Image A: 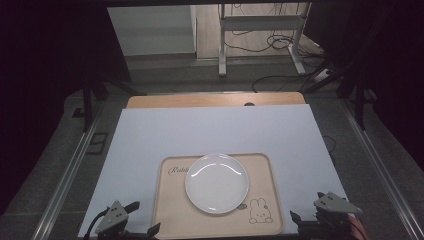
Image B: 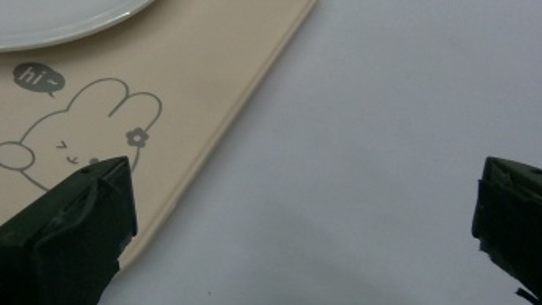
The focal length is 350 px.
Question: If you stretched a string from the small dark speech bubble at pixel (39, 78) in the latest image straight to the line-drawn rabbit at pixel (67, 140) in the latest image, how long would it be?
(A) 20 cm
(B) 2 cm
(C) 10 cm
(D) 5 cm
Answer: D

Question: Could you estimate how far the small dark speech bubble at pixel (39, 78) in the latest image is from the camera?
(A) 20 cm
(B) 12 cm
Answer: A

